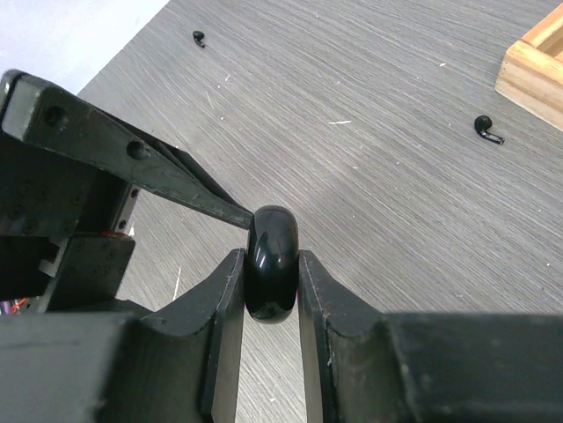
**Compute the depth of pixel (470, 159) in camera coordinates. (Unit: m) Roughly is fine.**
Around 0.32 m

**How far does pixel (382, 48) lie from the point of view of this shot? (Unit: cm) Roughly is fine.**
Around 40 cm

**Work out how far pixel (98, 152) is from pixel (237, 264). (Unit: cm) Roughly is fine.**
Around 7 cm

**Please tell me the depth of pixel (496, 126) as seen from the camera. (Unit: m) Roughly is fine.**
Around 0.32 m

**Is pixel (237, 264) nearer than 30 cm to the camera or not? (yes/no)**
Yes

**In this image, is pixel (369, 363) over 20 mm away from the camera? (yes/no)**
Yes

